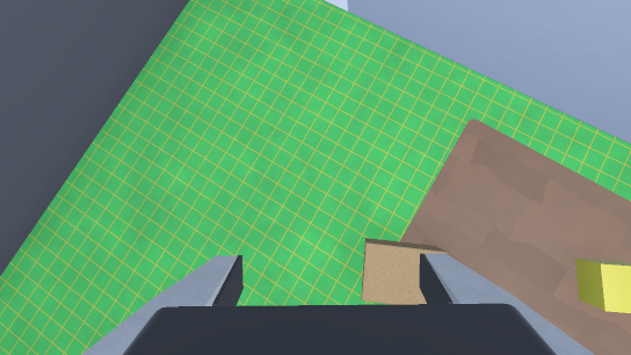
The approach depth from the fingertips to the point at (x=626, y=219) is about 0.265 meters.
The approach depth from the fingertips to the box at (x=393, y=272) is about 0.220 meters.
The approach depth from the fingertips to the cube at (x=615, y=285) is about 0.210 meters.
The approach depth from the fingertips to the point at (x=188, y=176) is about 0.333 meters.
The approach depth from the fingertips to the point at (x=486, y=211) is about 0.282 meters.
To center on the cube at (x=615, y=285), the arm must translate right.
